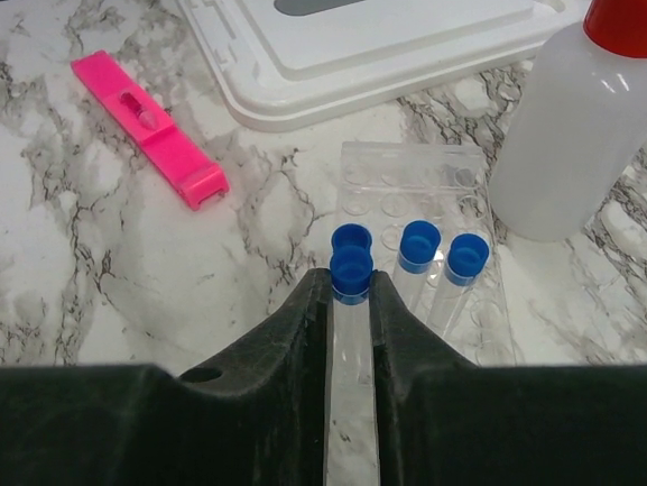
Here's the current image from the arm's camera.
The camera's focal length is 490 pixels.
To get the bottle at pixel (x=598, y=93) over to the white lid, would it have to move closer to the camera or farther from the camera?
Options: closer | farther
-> farther
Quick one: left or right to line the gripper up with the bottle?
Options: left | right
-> right
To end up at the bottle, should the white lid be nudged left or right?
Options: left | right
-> right
